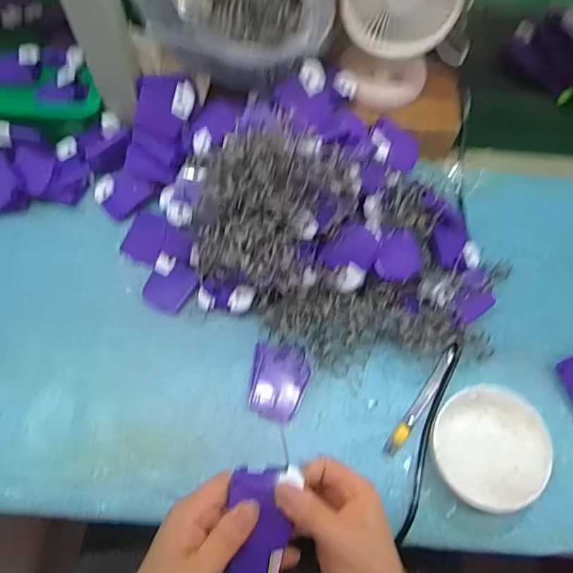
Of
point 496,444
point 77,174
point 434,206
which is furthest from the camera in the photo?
point 77,174

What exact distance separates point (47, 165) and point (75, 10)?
0.187 metres

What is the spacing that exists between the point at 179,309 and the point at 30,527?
775 mm

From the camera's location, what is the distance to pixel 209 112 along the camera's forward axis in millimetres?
545

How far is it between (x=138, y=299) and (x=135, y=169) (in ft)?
0.486

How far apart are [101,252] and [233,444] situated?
0.256 m

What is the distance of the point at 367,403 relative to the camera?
0.500 metres

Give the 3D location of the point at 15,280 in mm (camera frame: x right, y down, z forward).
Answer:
(-295, -6, 547)

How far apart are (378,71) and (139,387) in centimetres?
42.0

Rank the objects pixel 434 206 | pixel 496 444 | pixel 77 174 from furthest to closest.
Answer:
pixel 77 174 > pixel 434 206 > pixel 496 444

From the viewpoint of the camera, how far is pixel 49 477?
46.9 centimetres

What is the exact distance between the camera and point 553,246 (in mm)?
578

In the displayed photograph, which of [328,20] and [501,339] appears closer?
[328,20]

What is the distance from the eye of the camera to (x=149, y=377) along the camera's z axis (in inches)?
19.82

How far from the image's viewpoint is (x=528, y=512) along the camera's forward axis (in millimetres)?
467

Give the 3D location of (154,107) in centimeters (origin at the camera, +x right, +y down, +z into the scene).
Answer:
(-13.8, -18.7, 52.9)

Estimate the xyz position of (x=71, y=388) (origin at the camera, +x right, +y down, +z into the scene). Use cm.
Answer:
(-21.4, 10.2, 50.2)

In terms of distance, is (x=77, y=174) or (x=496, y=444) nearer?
(x=496, y=444)

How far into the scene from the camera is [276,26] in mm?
474

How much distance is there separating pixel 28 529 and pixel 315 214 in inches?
36.54

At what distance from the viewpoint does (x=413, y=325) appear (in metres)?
0.505

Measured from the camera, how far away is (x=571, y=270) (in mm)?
567

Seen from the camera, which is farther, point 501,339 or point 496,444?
point 501,339
